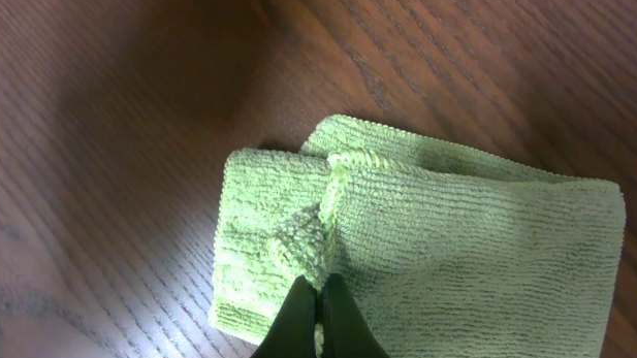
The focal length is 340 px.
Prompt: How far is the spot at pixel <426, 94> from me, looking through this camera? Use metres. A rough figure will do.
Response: around 0.17 m

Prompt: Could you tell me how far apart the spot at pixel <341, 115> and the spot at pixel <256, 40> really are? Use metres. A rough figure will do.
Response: around 0.06 m

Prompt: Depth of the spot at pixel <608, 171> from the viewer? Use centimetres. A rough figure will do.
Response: around 16 cm

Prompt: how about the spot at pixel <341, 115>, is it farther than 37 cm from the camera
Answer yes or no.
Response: no

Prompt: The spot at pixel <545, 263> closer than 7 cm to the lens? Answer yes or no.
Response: no

